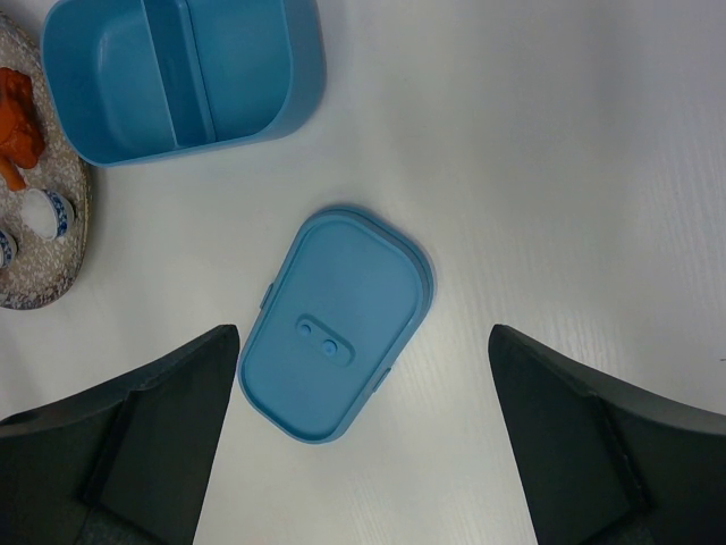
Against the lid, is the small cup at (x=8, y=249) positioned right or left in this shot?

Left

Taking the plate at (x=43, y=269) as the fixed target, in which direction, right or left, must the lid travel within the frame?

Left

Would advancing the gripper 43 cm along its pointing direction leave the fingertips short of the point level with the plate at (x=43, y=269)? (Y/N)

N

